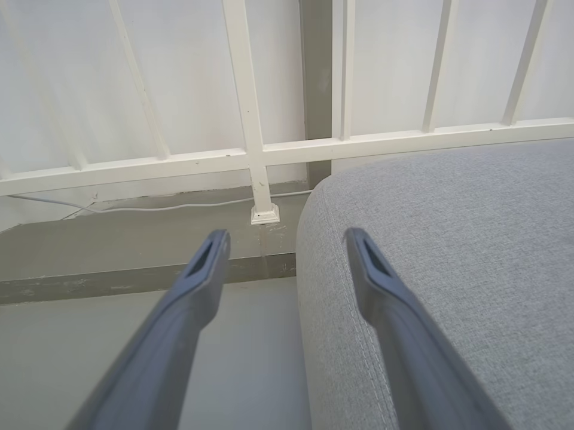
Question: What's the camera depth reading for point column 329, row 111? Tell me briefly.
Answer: 78.4cm from the camera.

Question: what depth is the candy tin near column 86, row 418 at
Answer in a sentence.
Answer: There isn't a candy tin in this view.

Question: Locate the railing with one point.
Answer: column 248, row 119

